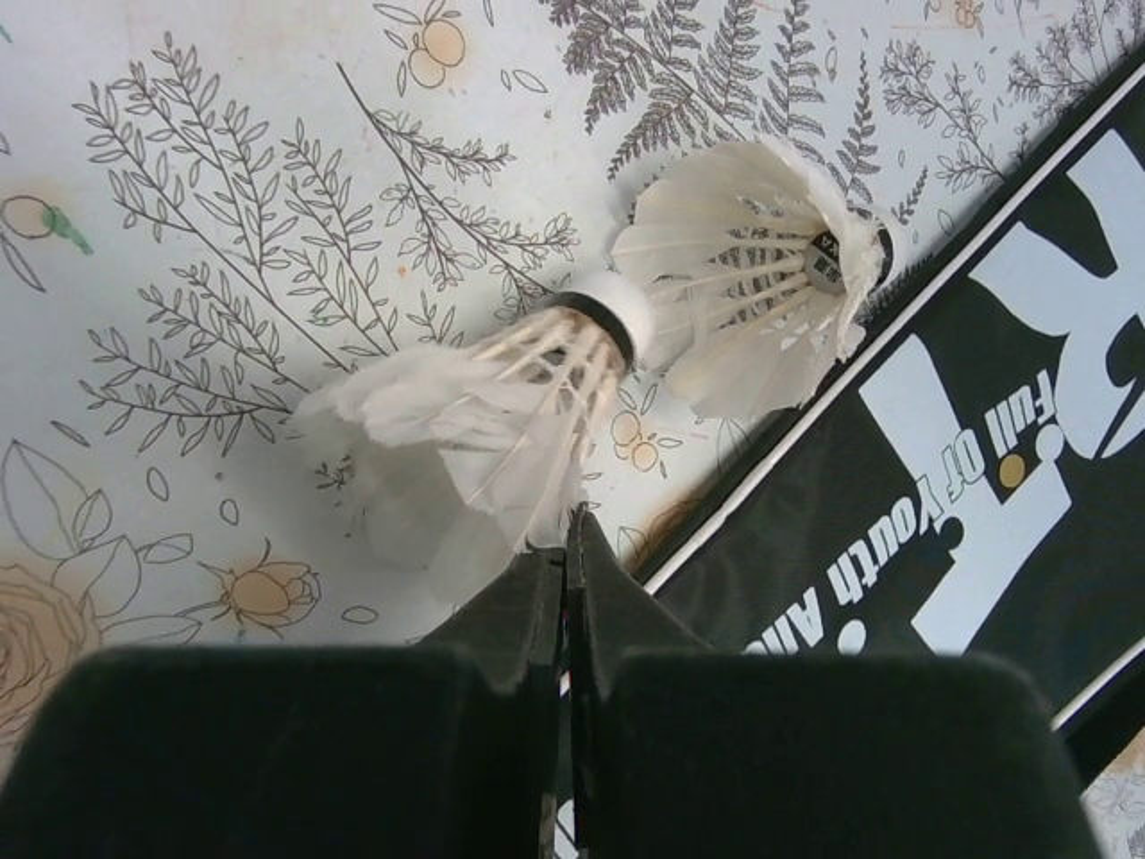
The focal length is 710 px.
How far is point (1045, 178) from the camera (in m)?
0.237
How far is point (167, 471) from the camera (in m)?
0.150
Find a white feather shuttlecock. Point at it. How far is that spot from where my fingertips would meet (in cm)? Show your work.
Where the fingertips would meet: pixel (566, 527), depth ≈ 14.9 cm
White feather shuttlecock: pixel (745, 246), depth ≈ 19.5 cm
Ahead = object depth - fingertip depth = 19.5 - 14.9 = 4.6 cm
Right of the fingertips ≈ 4.9 cm
Down from the fingertips ≈ -7.2 cm
Distance = √(ahead² + right² + down²) = √(4.6² + 4.9² + (-7.2)²) = 9.8 cm
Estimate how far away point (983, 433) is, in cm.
23.4
